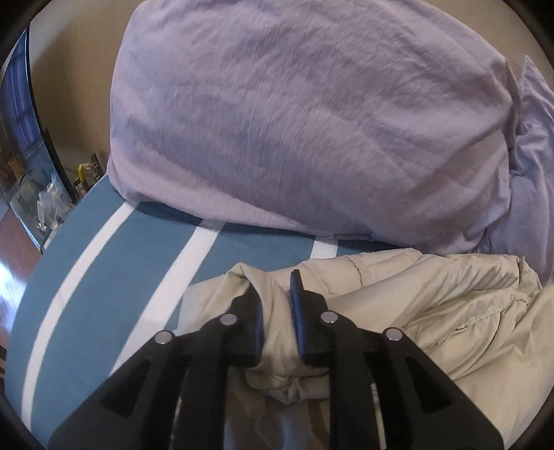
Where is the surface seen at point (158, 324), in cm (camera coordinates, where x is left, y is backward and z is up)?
(11.3, -16.8, -9.5)

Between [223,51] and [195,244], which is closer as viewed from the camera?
[223,51]

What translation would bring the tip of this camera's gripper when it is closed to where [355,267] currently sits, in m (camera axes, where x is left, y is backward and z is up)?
(-0.077, -0.062, -0.004)

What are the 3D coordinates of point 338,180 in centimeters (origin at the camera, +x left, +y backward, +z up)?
(-5.5, -17.7, 4.0)

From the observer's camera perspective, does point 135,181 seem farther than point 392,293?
Yes

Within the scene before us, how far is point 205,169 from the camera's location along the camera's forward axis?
21.1 centimetres

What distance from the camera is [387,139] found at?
0.15 m

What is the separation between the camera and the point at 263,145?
0.578 ft

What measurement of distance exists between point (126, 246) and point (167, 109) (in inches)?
6.47

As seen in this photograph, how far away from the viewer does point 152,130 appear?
0.19 metres

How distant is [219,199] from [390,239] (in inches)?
7.88

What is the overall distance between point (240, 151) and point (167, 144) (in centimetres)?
8.9

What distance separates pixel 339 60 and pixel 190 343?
0.20m

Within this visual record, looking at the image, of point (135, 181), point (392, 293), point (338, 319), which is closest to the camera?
point (338, 319)

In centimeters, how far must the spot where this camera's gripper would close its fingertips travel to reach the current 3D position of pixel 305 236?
12.5

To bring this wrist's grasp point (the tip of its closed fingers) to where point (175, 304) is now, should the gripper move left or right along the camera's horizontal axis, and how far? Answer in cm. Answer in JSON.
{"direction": "left", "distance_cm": 9.7}

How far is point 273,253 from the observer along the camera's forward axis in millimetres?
231

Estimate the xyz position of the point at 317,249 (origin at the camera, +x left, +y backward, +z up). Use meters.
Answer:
(-0.047, -0.239, -0.026)

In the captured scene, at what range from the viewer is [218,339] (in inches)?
2.60

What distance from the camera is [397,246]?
234mm

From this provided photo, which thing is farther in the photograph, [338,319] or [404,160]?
[404,160]

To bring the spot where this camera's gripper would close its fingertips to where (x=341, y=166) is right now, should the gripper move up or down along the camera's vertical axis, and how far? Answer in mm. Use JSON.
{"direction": "up", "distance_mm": 85}

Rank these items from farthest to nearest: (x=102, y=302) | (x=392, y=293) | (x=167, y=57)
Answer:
1. (x=102, y=302)
2. (x=167, y=57)
3. (x=392, y=293)

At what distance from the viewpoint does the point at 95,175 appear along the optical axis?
529mm

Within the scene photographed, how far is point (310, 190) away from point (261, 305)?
0.433 ft

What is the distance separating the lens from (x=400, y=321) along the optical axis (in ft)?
0.35

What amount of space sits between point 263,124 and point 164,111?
10.9 centimetres
